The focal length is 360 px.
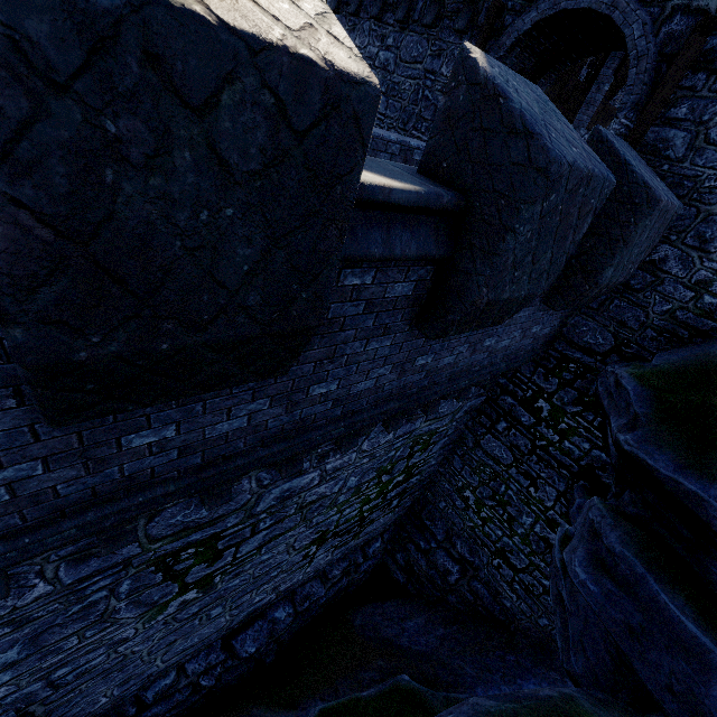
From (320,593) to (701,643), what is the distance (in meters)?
8.96

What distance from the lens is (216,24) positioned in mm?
1065

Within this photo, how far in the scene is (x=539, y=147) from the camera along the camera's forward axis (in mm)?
2566

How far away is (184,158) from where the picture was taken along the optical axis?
1.21 m

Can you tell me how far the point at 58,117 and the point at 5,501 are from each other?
2397 mm

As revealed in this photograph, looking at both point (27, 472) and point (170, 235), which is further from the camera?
point (27, 472)

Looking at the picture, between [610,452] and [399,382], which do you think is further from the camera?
[610,452]

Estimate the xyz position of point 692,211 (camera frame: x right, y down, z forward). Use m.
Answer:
(5.16, -2.27, 5.54)

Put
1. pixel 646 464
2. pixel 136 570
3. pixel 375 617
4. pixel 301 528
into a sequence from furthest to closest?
1. pixel 375 617
2. pixel 301 528
3. pixel 136 570
4. pixel 646 464

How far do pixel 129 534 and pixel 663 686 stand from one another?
5332 millimetres

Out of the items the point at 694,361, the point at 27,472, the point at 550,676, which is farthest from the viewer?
the point at 550,676

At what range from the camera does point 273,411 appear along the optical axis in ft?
10.7

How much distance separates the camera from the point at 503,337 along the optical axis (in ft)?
18.4

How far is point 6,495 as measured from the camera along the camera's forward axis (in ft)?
7.19

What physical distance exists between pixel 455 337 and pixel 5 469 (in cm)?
422

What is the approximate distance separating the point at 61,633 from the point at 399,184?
20.7 ft

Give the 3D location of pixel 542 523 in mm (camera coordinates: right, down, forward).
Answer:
(4305, 3860, 8375)

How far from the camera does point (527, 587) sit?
29.6 ft

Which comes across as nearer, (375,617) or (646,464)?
(646,464)

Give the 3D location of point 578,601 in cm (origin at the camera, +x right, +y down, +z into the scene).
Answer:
(294, 323, 478)

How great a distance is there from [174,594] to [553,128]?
7540 mm

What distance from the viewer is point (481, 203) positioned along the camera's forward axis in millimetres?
2971

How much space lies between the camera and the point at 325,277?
1911mm
